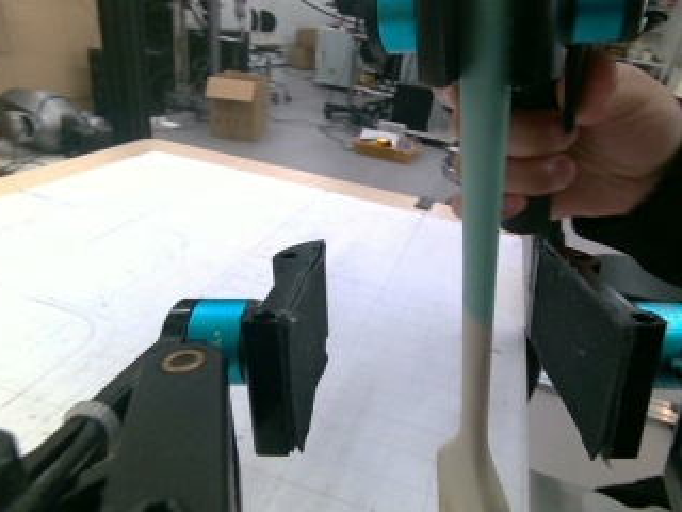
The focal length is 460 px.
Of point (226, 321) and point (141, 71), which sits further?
point (141, 71)

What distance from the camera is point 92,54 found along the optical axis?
290.0 cm

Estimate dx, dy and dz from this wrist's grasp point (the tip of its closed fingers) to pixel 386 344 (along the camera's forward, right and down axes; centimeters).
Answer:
(22.1, 1.3, 5.6)

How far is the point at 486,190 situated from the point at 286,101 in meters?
4.19

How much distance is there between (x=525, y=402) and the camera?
29.2 cm

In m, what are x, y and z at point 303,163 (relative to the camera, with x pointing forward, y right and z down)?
(2.709, -0.208, -0.536)

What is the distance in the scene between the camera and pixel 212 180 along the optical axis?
580 mm

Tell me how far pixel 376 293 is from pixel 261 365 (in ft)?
1.03

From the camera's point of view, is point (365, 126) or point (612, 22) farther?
point (365, 126)

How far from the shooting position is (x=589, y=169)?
0.19 meters

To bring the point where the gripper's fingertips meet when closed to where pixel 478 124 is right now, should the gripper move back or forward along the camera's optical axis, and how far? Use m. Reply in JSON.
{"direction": "back", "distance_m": 0.024}

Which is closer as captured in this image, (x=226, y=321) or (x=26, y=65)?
(x=226, y=321)

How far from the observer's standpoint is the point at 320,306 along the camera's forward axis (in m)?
0.10

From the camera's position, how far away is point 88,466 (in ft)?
0.20

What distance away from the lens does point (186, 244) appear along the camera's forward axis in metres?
0.43

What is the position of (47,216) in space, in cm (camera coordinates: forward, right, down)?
(45.3, -26.9, -3.7)

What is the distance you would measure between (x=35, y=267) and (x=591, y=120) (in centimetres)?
39.4

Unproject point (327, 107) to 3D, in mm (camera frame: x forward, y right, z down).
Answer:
(3841, -105, -1223)

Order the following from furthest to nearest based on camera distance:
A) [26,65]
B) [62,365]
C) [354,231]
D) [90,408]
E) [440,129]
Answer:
[440,129], [26,65], [354,231], [62,365], [90,408]

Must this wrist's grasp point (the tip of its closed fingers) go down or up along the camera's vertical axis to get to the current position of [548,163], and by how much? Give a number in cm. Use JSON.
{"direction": "up", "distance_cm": 4.3}

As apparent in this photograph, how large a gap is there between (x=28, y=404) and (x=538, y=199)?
279 millimetres

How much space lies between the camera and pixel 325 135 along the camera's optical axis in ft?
10.86

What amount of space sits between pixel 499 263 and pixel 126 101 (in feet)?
4.15

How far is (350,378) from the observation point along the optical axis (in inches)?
11.77

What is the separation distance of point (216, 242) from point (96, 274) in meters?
0.10

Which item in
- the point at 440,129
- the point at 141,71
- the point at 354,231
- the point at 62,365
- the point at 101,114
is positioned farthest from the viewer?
the point at 440,129

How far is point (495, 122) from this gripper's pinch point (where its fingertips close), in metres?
0.04
